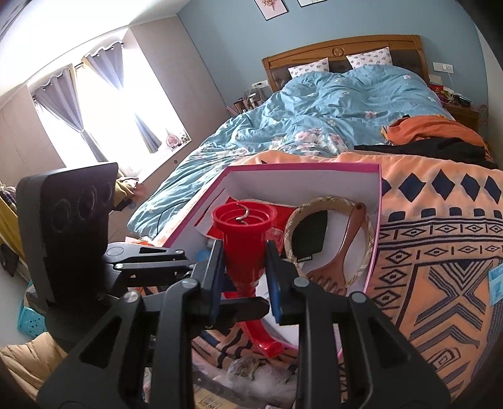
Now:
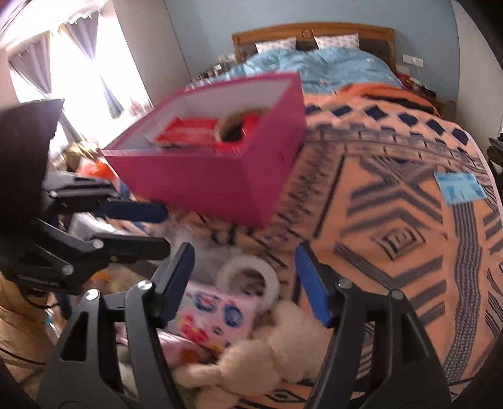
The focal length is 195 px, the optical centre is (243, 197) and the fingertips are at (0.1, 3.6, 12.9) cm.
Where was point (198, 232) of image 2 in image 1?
[276, 367]
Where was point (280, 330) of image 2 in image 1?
out of view
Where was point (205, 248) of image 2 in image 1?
[281, 382]
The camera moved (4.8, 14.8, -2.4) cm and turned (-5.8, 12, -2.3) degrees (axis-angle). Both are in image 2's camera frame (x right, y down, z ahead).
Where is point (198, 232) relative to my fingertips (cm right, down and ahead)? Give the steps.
In image 1: (276, 367)
Lens distortion: too large to triangulate
Estimated depth ≈ 20.9 cm
Right of the camera ≈ -5.0 cm
Down from the camera ≈ 3.9 cm
From the fingertips = (right, down, depth) − fingertips = (-5.0, 3.9, 20.9) − (0.1, 3.6, 12.9) = (-5.1, 0.3, 8.0) cm
Would closing now pinch that exact spot? no
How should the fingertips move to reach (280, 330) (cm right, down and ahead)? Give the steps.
In image 1: out of view, so can't triangulate
Estimated depth ≈ 11.7 cm
Right of the camera ≈ 2.7 cm
Down from the camera ≈ 9.8 cm
From the fingertips = (right, down, depth) − fingertips = (2.7, 9.8, 11.7) − (0.1, 3.6, 12.9) = (2.6, 6.2, -1.2) cm
Would closing now pinch that exact spot? no
